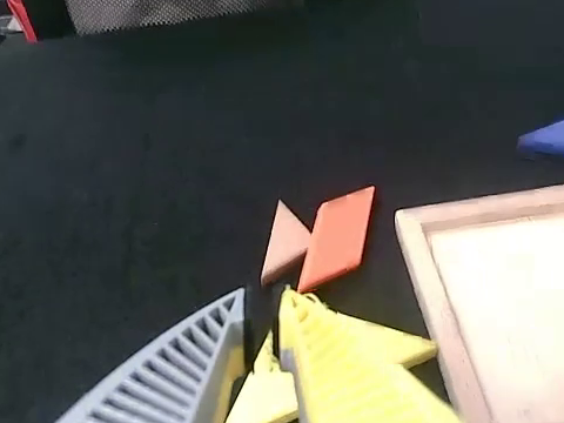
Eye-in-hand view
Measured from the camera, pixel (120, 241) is 281 millimetres away.
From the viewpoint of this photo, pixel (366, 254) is 259 millimetres away.
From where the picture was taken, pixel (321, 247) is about 248 millimetres away.
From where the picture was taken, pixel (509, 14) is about 371 millimetres away.
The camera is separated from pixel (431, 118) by 313 millimetres.
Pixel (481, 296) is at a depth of 238 millimetres.
